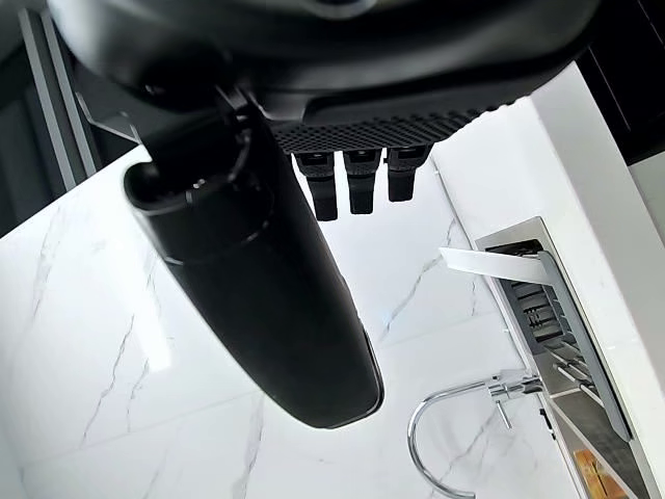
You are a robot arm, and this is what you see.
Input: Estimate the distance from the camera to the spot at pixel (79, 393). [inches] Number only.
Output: 41.6
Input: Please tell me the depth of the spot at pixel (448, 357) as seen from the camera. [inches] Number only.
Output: 31.3
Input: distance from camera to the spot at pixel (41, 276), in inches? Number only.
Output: 43.3
